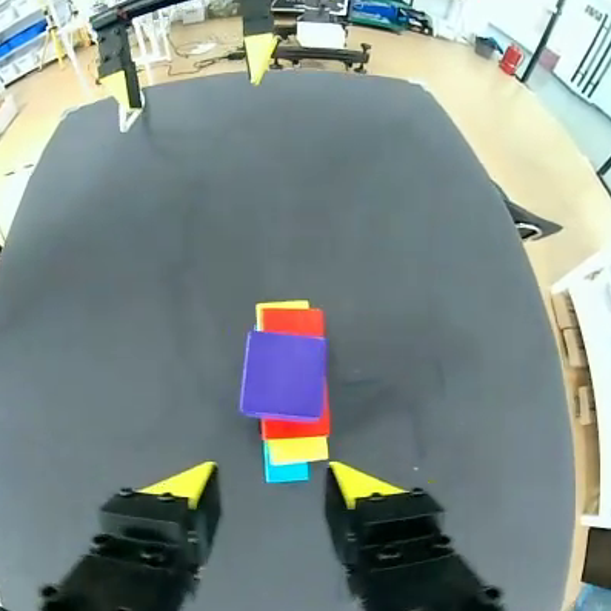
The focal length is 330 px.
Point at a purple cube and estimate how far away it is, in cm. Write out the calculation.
Position in the image: (282, 363)
Opposite edges: (280, 418), (288, 334)
Size in pixels = sqrt((288 - 280)^2 + (418 - 334)^2) = 84 px
Real size ≈ 3.7 cm
Depth = focal length * real size / size in pixels = 330 * 3.7 / 84 = 14.5 cm
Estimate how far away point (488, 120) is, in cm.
159.7
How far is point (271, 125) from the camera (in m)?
0.35
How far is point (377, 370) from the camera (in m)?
0.27
